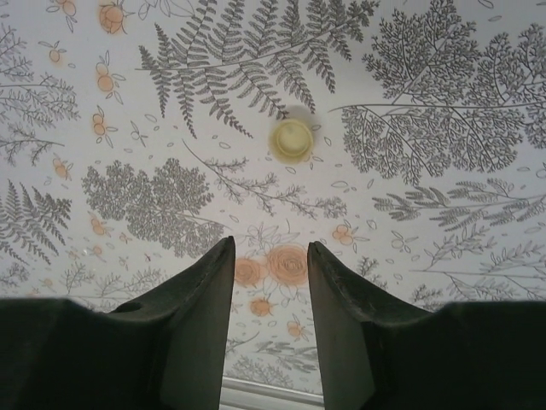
Ignoring sideways offset, the pale yellowish cap at (291, 140) is ahead of the fingertips along the gripper's axis by 10.2 cm.
Measured against the claw, the pale yellowish cap at (291, 140) lies right.
